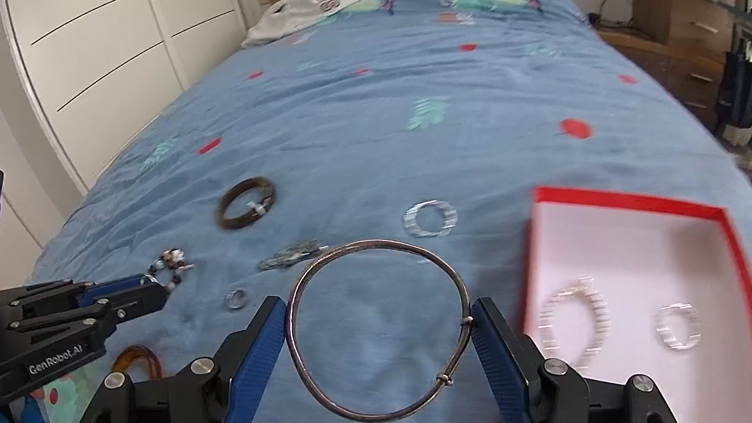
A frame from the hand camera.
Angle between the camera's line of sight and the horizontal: 43°
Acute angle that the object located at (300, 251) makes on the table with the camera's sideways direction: 19°
